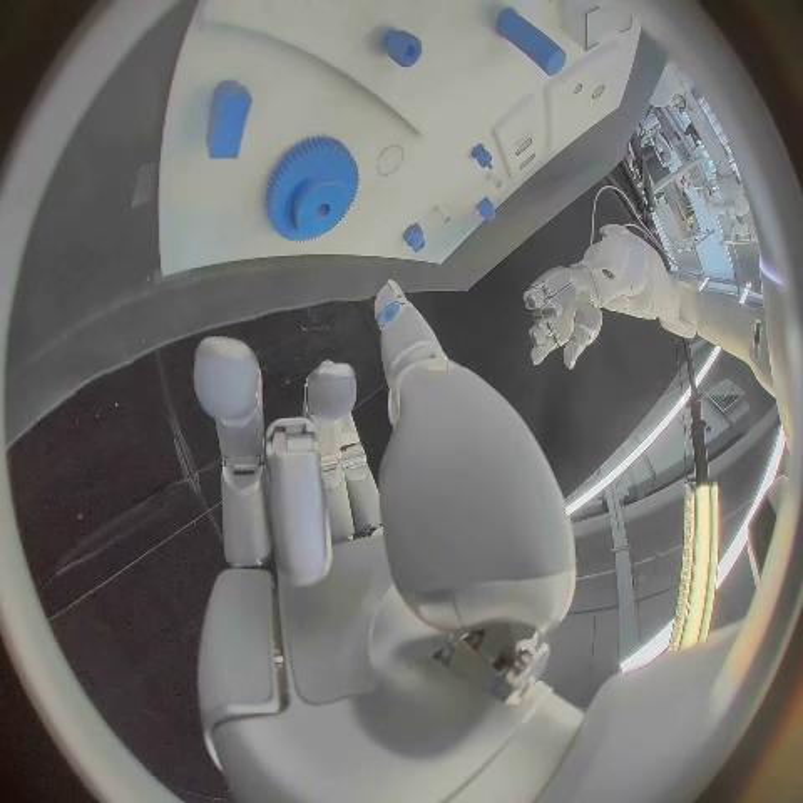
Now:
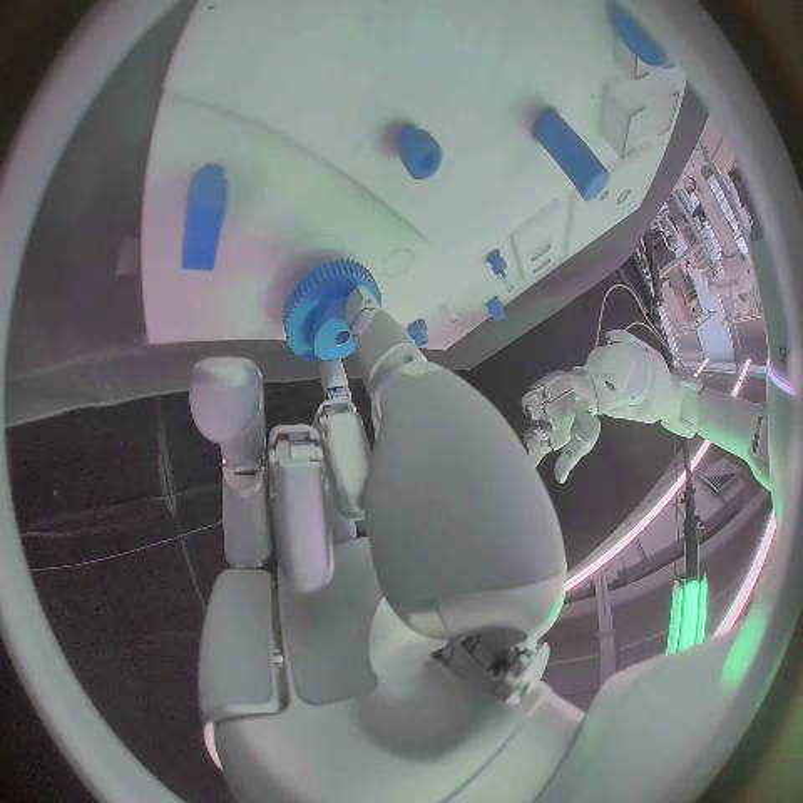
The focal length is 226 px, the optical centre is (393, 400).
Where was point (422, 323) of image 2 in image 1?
[417, 228]
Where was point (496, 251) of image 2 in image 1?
[480, 145]
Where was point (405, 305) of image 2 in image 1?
[399, 206]
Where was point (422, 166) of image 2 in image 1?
[407, 55]
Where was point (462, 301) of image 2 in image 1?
[454, 202]
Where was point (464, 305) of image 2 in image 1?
[456, 206]
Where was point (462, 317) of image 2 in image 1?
[455, 220]
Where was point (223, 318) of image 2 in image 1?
[234, 233]
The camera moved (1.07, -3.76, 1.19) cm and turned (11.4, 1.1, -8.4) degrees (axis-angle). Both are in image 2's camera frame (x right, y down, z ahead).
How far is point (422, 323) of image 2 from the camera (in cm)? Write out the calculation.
Same point in image 1: (417, 228)
Lens distortion: too large to triangulate
Estimated depth ≈ 24.1 cm
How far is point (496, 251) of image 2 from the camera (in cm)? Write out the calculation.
Same point in image 1: (480, 145)
Lens distortion: too large to triangulate
Estimated depth ≈ 17.7 cm
